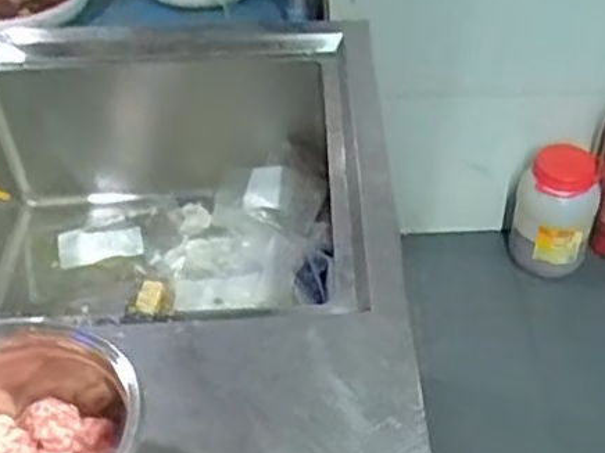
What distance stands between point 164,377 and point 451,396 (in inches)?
43.09

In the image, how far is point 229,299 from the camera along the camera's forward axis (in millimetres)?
1233

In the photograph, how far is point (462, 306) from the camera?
1.874m

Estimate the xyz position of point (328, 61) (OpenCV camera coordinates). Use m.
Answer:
(0.040, -0.246, 1.282)

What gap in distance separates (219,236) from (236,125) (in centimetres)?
18.0

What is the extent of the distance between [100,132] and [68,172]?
0.294 ft

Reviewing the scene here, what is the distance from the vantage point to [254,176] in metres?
1.379

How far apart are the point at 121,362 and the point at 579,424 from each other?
1334 mm

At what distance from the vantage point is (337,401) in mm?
762

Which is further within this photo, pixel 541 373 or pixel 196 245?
pixel 541 373

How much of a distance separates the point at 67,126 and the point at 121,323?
1.970ft

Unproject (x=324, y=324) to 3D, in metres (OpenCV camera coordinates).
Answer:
(0.022, 0.101, 0.857)

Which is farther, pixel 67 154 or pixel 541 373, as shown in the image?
pixel 541 373

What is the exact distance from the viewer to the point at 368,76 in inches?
46.75

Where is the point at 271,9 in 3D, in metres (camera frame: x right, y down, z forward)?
(-0.068, -0.493, 1.970)

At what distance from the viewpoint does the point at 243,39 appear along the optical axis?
129.8 cm

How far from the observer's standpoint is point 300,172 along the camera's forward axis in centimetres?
138.3

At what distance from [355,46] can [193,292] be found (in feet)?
1.435

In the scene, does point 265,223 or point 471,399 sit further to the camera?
point 471,399

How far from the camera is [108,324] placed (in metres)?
0.874

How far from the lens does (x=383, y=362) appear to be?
808mm
